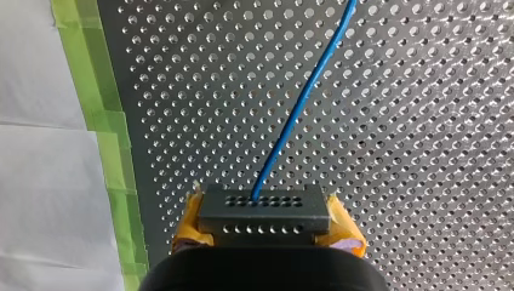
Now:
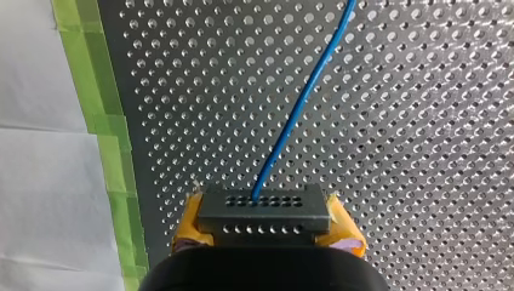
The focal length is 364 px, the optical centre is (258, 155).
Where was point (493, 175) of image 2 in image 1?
[495, 171]
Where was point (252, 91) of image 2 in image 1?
[252, 87]
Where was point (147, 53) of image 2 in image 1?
[146, 49]
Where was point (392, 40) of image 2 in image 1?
[392, 35]
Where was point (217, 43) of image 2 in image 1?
[216, 38]
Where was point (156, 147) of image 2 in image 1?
[156, 144]
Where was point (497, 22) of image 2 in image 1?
[498, 17]
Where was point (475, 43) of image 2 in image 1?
[477, 38]
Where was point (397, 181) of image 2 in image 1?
[397, 177]
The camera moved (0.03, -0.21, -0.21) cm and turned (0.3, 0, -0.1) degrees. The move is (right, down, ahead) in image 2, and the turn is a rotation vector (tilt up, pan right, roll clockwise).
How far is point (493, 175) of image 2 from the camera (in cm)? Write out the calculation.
Match in image 1: (495, 171)
Lens distortion: small
Corrected for the turn = (495, 171) rotated by (-0.3, 0, 0.1) degrees = (495, 173)
Shift in x = 495 - 493 = 2 px, too small to triangulate
Depth ~ 41.3 cm
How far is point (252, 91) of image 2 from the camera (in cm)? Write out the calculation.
Match in image 1: (252, 87)
Lens distortion: small
Corrected for the turn = (252, 87) rotated by (-0.3, 0, 0.1) degrees = (252, 89)
Shift in y = 89 - 91 = -2 px, too small to triangulate
Depth ~ 39.8 cm
